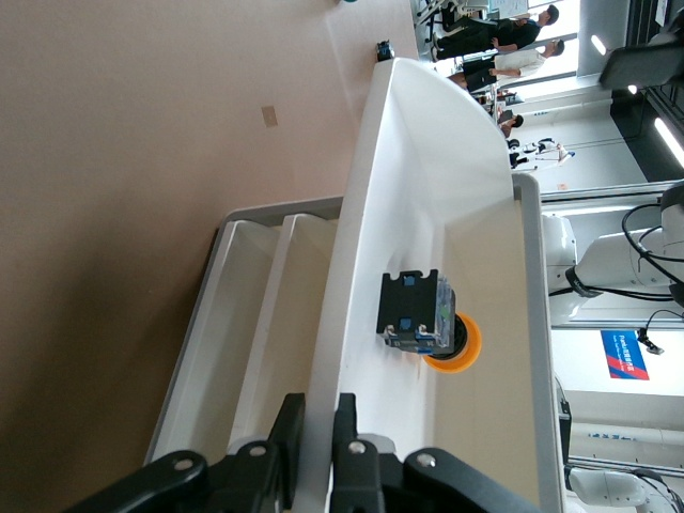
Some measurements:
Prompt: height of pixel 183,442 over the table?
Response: About 1.6 cm.

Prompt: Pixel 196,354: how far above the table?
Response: About 1.7 cm.

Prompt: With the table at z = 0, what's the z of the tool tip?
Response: About 19.1 cm.

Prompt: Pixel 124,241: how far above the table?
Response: About 0.0 cm.

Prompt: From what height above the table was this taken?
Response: About 26.6 cm.

